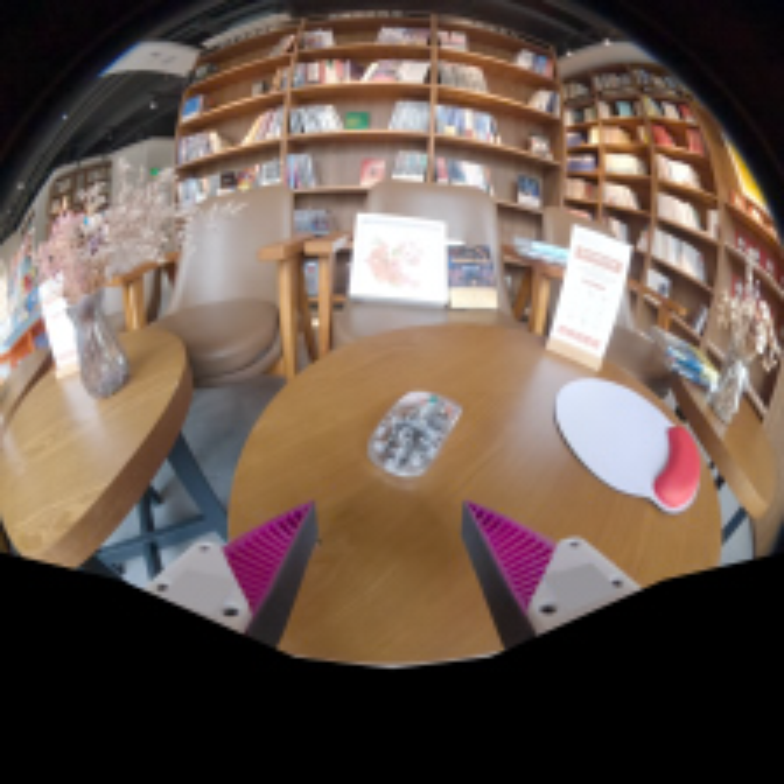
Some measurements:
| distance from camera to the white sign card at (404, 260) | 89.7 cm |
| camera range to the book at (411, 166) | 145.4 cm |
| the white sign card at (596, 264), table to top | 20.6 cm |
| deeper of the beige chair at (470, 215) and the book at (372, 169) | the book |
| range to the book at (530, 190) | 158.5 cm |
